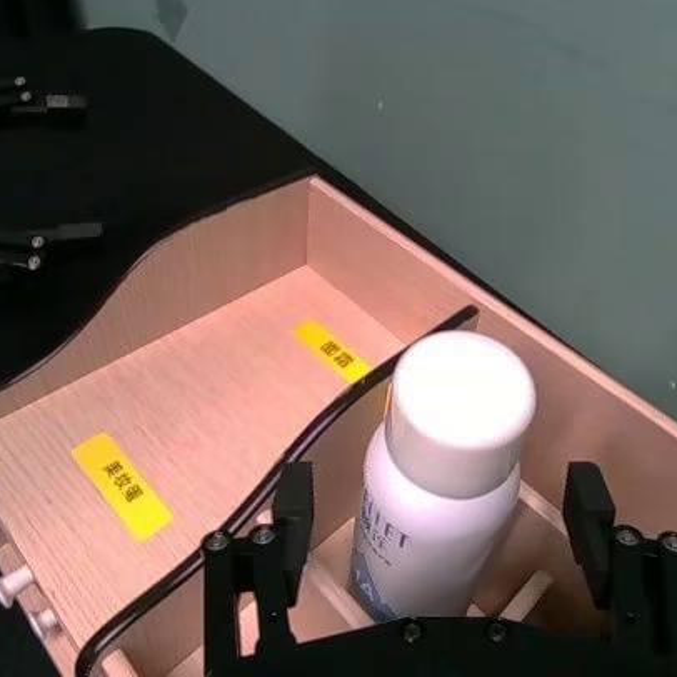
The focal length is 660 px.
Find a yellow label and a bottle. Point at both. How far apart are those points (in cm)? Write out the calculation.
Yellow label: pixel (122, 486), depth ≈ 24.1 cm
Bottle: pixel (444, 451), depth ≈ 15.1 cm
Difference across the image ≈ 12.0 cm
Depth difference = 24.1 − 15.1 = 9.0 cm
Straight-line distance = √(difference across the image² + depth difference²) = √(12.0² + 9.0²) = 15.0 cm
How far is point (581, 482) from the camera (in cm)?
15.3
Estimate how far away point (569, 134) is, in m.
0.400
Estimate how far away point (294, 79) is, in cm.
59.0
